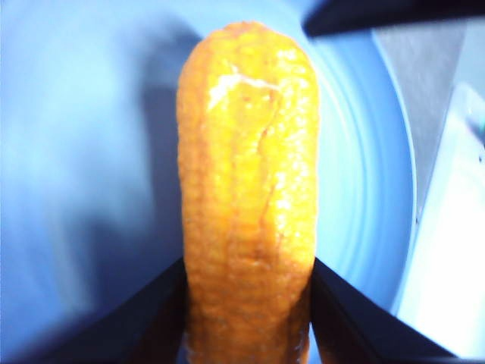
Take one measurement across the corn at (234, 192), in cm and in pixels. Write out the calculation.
Actual span: about 4.0 cm
Edges: (182, 192), (317, 192)
Span in pixels = 317 - 182 = 135 px
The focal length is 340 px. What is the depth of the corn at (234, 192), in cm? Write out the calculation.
Distance = focal length * actual span / span in pixels = 340 * 4.0 / 135 = 10.1 cm
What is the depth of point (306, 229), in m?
0.100
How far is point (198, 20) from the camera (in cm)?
14.3
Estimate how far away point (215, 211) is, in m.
0.098
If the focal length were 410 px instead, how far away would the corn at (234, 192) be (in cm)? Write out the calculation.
Distance = focal length * actual span / span in pixels = 410 * 4.0 / 135 = 12.1 cm
